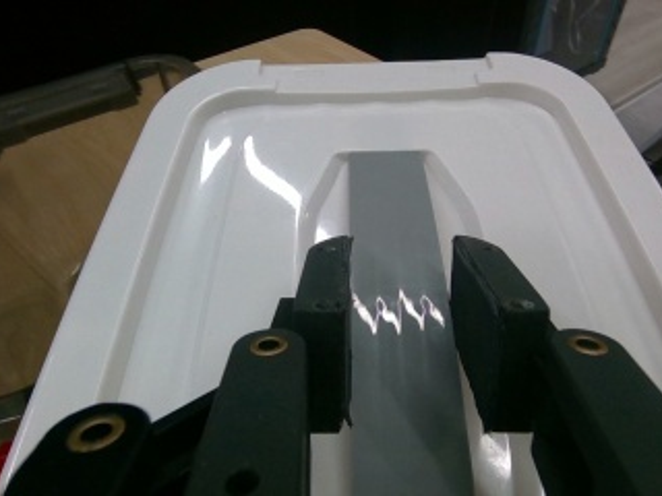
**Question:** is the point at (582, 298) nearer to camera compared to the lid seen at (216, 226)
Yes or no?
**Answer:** Yes.

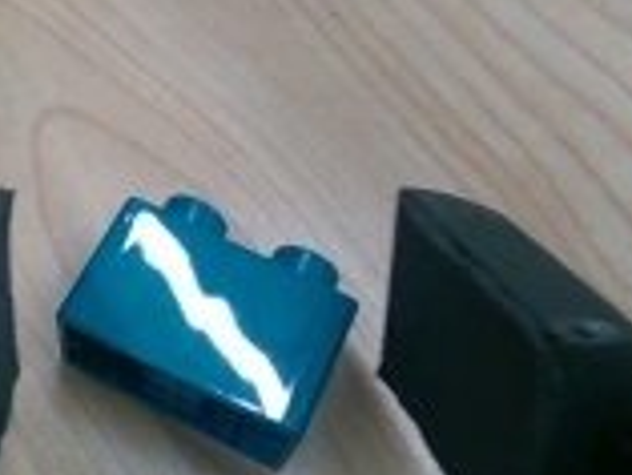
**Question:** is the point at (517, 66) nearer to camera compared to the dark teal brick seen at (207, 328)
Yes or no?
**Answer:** No.

